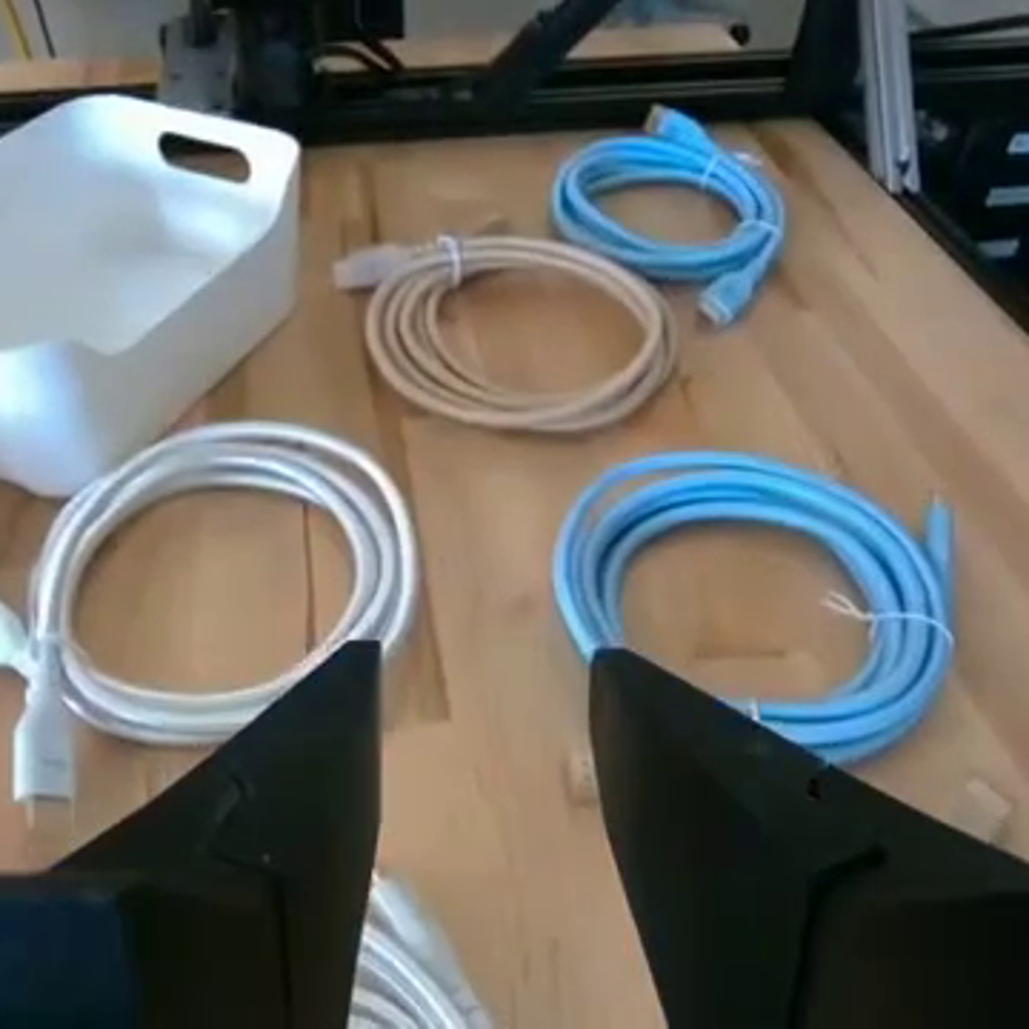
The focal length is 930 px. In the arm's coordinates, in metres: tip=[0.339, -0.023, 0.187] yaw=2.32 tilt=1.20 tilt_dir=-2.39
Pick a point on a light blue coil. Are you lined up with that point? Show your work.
Light blue coil: pixel (756, 598)
Spot straight below the gripper: below the picture
Offset right in the picture ≈ 0.117 m
Offset up in the picture ≈ 0.168 m
Picture right, in the arm's axes = (cos(yaw), sin(yaw)) = (cos(2.32), sin(2.32)) = (-0.681, 0.732)
Picture up, in the arm's axes = (-sin(yaw), cos(yaw)) = (-0.732, -0.681)
Move = offset right * picture right + offset up * picture up = 0.117 * (-0.681, 0.732) + 0.168 * (-0.732, -0.681) = (-0.203, -0.029) m
New position = tip + move = (0.339, -0.023) + (-0.203, -0.029) = (0.136, -0.052) m
Distance to move = sqrt((-0.203)^2 + (-0.029)^2) = 0.205 m
Lined up (within 0.02 m)? 0.205 >= 0.02, so no
